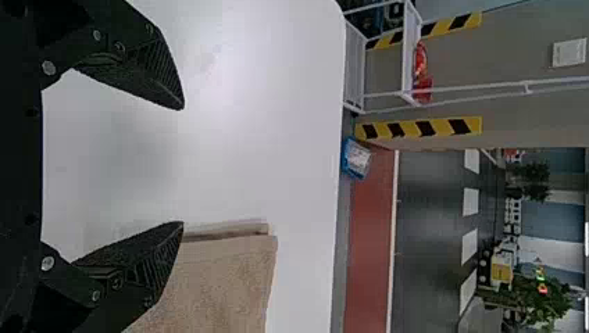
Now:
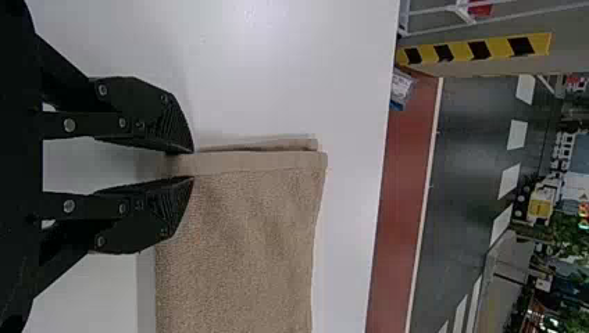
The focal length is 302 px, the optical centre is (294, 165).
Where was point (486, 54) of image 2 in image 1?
[432, 132]
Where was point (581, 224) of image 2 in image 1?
[540, 287]
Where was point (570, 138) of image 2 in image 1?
[517, 203]
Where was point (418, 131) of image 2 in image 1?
[380, 199]
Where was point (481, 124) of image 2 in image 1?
[437, 192]
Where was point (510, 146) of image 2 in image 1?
[466, 212]
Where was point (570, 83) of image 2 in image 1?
[508, 155]
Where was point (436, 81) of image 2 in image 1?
[393, 153]
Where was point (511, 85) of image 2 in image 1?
[460, 156]
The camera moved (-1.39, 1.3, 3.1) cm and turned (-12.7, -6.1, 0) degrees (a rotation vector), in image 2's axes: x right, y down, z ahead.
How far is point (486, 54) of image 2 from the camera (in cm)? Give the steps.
Match in image 1: (432, 132)
Lens distortion: small
Corrected for the turn = (432, 132) rotated by (12.7, 6.1, 0) degrees = (482, 57)
Disparity in x = 482 - 486 = -4 px, too small to triangulate
Depth by eye ~ 163.9 cm
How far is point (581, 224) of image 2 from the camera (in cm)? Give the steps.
Match in image 1: (540, 287)
Lens distortion: small
Corrected for the turn = (540, 287) rotated by (12.7, 6.1, 0) degrees = (580, 222)
Disparity in y = 222 - 224 = -2 px, too small to triangulate
Depth by eye ~ 687.6 cm
